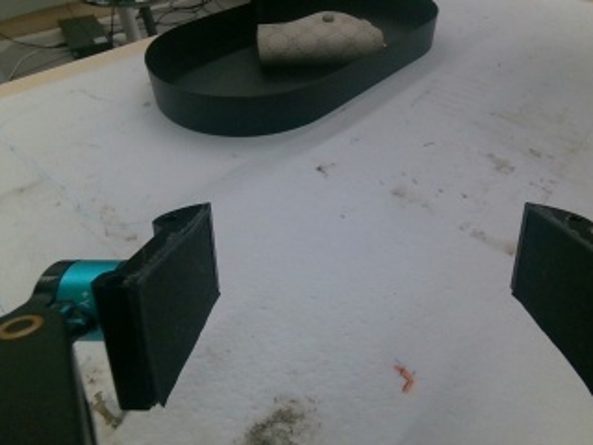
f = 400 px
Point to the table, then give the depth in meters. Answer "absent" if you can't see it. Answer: x=493, y=119, 0.29 m
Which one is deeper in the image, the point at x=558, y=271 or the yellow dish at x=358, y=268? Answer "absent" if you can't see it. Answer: absent
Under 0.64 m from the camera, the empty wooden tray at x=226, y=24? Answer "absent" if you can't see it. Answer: absent
